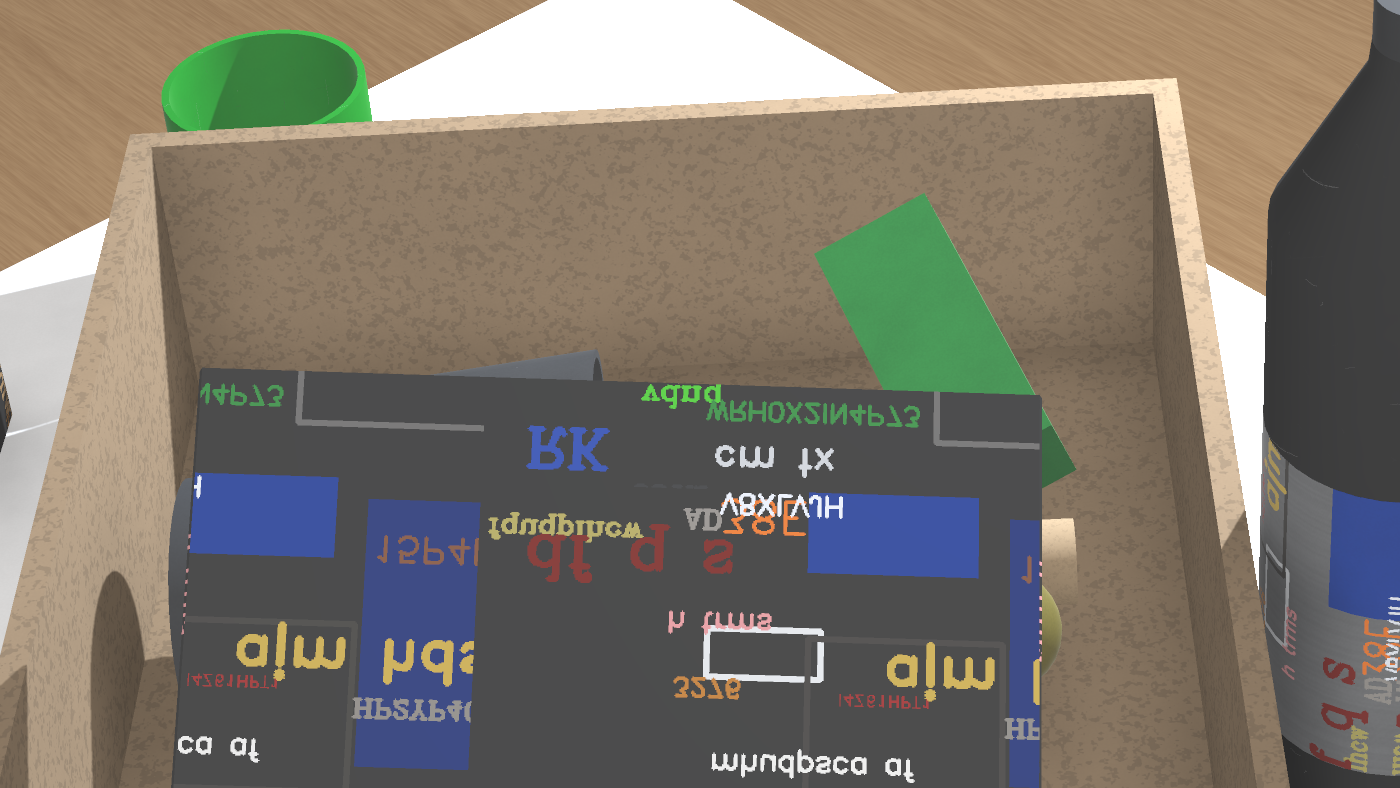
| range to point (1037, 496) (inches) | 44 |
| range to point (1169, 773) (inches) | 50 |
| range to point (503, 522) (inches) | 44 |
| range to point (950, 645) (inches) | 44 |
| range to point (77, 786) (inches) | 48 |
| range to point (28, 758) (inches) | 46 |
| point (909, 330) distance from lens (inches) | 52 |
